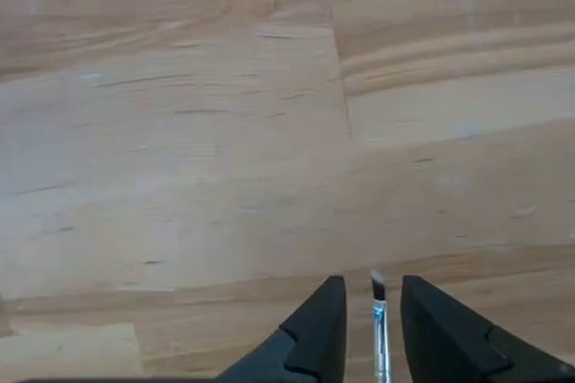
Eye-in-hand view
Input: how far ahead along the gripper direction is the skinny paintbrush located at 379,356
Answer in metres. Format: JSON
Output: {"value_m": 0.011}
